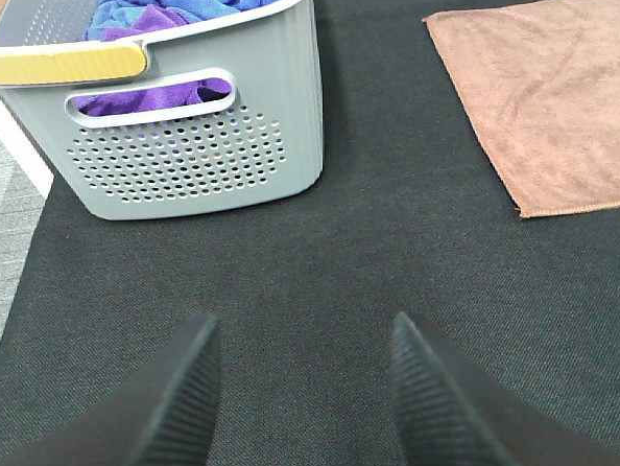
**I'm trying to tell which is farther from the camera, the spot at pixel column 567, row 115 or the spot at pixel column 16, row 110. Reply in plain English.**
Between the spot at pixel column 567, row 115 and the spot at pixel column 16, row 110, the more distant from the lens is the spot at pixel column 567, row 115.

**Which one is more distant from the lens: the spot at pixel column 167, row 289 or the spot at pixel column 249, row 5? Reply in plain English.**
Looking at the spot at pixel column 167, row 289 and the spot at pixel column 249, row 5, the one further back is the spot at pixel column 249, row 5.

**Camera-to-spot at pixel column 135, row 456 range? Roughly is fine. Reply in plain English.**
The camera sees the spot at pixel column 135, row 456 at a depth of 72mm.

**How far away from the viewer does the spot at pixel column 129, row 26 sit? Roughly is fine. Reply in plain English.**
From the lens, the spot at pixel column 129, row 26 is about 524mm away.

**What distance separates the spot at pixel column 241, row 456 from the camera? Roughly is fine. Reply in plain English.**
The distance from the camera to the spot at pixel column 241, row 456 is 344mm.

